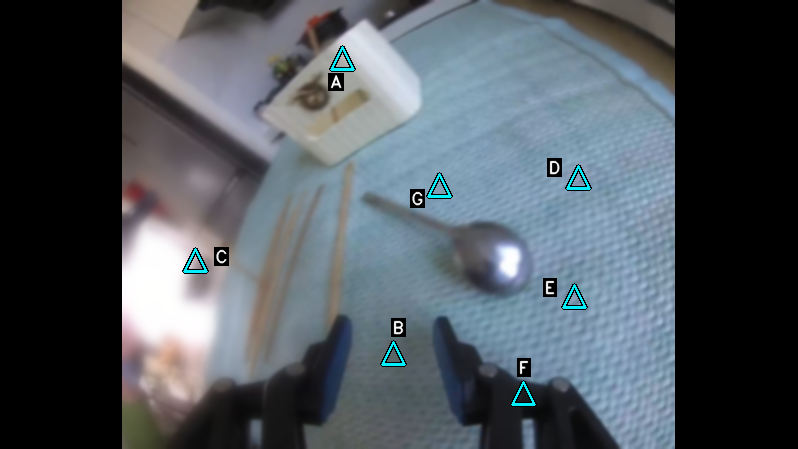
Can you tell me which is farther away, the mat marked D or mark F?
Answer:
the mat marked D
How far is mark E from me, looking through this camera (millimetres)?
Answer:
91 millimeters
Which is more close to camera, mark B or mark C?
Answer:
mark B
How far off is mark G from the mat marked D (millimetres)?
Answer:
100 millimeters
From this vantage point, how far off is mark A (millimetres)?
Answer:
204 millimeters
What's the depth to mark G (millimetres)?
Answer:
185 millimeters
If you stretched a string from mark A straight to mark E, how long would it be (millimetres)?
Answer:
264 millimeters
